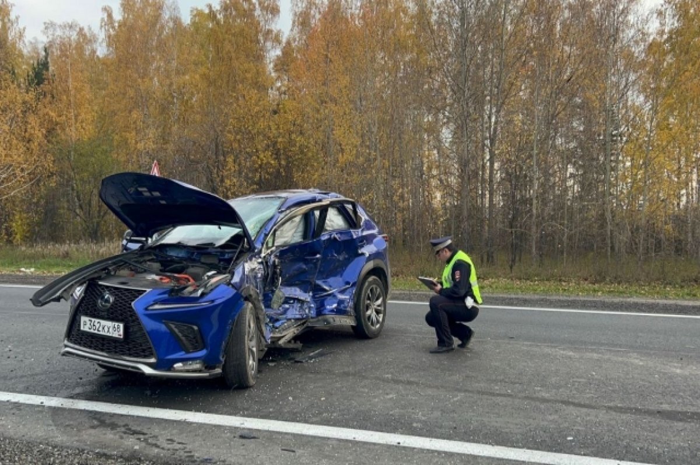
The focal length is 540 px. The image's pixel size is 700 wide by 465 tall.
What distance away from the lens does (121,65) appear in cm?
3250

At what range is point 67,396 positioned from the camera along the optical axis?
470 cm

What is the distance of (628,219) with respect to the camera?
67.2ft

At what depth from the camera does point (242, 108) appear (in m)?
25.8

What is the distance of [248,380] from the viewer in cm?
479

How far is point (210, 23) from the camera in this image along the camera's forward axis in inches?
1270

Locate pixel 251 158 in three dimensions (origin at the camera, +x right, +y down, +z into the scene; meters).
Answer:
(-4.73, -3.57, 25.80)

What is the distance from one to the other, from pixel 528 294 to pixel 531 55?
1020 centimetres

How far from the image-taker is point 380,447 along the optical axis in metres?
3.66

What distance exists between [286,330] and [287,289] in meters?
0.43

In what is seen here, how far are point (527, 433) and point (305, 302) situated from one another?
111 inches

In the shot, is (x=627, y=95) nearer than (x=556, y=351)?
No

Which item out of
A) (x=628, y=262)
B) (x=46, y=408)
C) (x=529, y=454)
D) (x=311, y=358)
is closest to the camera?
(x=529, y=454)

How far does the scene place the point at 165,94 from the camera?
3150 centimetres

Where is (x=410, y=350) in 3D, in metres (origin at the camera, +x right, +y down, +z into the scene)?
(0.73, 1.40, 6.38)

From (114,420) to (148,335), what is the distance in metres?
0.68

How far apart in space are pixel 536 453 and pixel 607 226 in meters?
17.9

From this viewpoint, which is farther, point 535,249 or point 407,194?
point 407,194

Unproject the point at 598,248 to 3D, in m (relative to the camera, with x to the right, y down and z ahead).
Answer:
(8.21, 0.54, 17.69)

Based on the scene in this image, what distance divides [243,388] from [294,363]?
3.24 feet

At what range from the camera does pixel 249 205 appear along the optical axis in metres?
6.13

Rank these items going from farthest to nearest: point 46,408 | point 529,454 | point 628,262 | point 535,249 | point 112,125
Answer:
point 112,125, point 535,249, point 628,262, point 46,408, point 529,454
